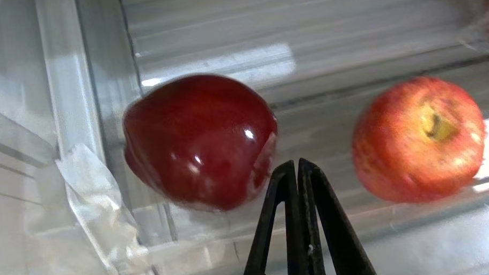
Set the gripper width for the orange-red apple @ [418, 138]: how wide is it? 2.8 in.
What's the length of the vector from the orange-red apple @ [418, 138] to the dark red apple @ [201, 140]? 4.5 in.
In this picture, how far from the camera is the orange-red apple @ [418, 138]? 7.3 in.
